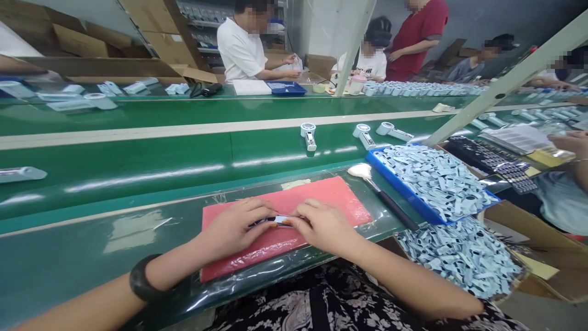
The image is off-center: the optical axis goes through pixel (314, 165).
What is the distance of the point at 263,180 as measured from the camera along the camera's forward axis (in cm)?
40.9

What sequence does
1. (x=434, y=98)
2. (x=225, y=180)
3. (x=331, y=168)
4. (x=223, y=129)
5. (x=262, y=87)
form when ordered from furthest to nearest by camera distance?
(x=434, y=98) → (x=262, y=87) → (x=223, y=129) → (x=331, y=168) → (x=225, y=180)

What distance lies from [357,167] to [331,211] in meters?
0.234

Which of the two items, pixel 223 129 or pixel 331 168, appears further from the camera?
pixel 223 129

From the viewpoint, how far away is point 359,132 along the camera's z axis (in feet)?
1.965

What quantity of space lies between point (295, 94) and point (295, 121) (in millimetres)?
422

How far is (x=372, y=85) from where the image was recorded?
109.9cm

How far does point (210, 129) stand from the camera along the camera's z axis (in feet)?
1.773

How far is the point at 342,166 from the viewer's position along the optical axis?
1.575 feet

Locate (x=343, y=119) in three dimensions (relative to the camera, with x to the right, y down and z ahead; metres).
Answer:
(0.144, -0.299, 0.710)

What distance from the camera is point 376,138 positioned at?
2.367 ft

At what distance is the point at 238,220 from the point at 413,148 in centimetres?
55.0

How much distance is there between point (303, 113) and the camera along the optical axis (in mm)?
1271

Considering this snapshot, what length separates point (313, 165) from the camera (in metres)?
0.477

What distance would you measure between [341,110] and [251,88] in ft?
2.247

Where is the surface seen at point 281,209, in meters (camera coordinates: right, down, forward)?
(-0.073, 0.131, 0.328)

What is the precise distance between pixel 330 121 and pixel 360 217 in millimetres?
527

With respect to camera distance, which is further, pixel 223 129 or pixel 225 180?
pixel 223 129

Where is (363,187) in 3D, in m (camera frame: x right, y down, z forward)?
(0.148, 0.085, 0.433)

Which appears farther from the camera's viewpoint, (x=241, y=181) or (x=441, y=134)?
(x=441, y=134)

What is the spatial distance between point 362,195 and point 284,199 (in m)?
0.216

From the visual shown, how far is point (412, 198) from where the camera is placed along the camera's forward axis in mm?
392

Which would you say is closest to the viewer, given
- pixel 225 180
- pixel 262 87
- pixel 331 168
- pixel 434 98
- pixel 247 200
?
pixel 247 200
